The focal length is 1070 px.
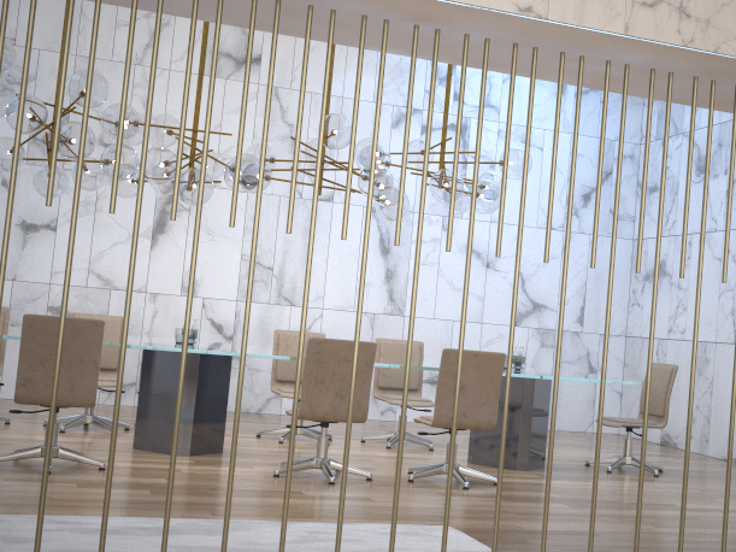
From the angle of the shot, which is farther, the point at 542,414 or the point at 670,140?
the point at 670,140

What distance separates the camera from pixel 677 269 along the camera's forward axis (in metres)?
12.5

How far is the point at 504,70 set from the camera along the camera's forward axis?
5.55 meters

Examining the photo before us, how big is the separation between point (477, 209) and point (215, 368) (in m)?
2.43

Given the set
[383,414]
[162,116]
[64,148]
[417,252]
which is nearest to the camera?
[417,252]

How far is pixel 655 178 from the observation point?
43.4 feet

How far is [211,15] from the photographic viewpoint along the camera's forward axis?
5.08 metres

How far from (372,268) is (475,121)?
7.35 feet

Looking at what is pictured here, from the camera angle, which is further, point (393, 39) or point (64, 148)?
point (64, 148)

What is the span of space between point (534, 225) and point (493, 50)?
27.0 ft

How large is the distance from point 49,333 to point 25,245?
196 inches

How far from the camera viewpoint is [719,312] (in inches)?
457

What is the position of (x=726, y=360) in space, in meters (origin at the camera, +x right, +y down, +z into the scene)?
(3.90, 0.92, 11.40)

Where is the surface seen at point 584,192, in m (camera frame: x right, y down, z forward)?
(2.76, -1.07, 13.44)

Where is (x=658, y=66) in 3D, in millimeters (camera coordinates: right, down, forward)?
(1430, -1030, 5165)

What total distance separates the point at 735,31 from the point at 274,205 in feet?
26.4

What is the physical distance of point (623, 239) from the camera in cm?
1358

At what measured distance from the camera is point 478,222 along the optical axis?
42.8 ft

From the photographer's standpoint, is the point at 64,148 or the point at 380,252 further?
the point at 380,252

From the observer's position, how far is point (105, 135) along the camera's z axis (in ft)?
39.0

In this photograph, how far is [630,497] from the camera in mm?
7929

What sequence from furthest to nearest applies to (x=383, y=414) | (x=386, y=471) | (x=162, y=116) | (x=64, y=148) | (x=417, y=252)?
(x=383, y=414)
(x=162, y=116)
(x=386, y=471)
(x=64, y=148)
(x=417, y=252)

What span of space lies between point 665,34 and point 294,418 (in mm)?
2375
